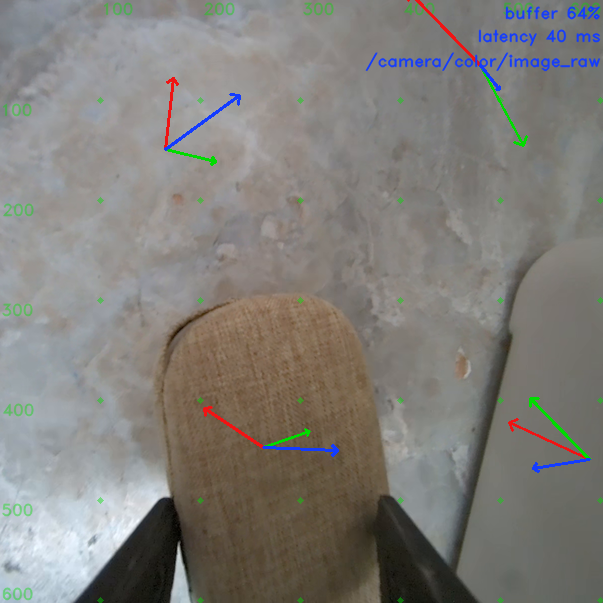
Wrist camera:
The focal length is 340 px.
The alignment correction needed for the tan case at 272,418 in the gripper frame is 0 in left and 1 in up.
